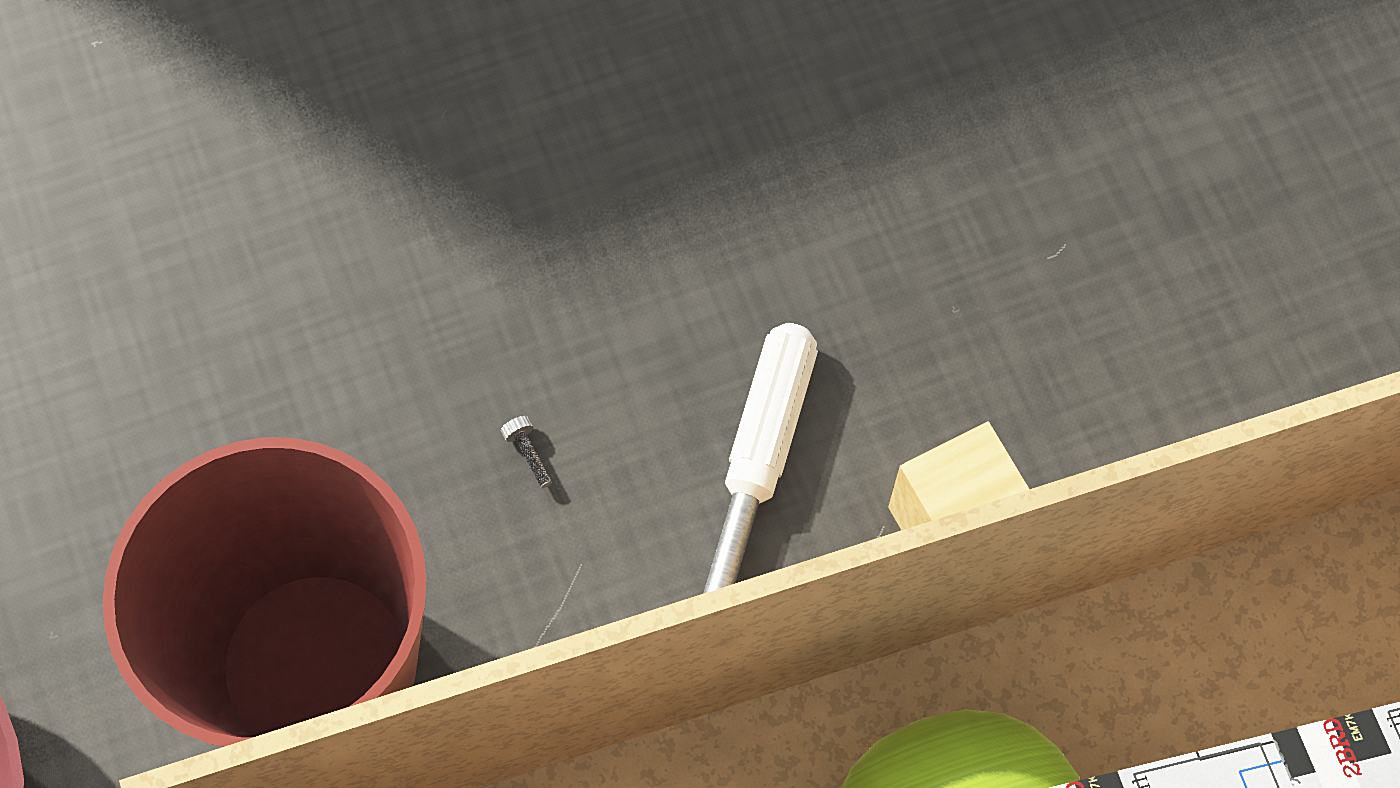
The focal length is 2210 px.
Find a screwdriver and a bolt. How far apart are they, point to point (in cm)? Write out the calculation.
Screwdriver: pixel (763, 441), depth ≈ 67.3 cm
Bolt: pixel (519, 435), depth ≈ 68.3 cm
Offset across the image ≈ 7.5 cm
Depth offset = 68.3 - 67.3 = 1.0 cm
Total distance = sqrt(offset across the image^2 + depth offset^2) = sqrt(7.5^2 + 1.0^2) = 7.6 cm
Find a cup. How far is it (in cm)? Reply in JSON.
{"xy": [265, 590], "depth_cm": 66.6}
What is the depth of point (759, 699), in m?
0.658
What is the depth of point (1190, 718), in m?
0.657
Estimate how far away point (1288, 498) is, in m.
0.643
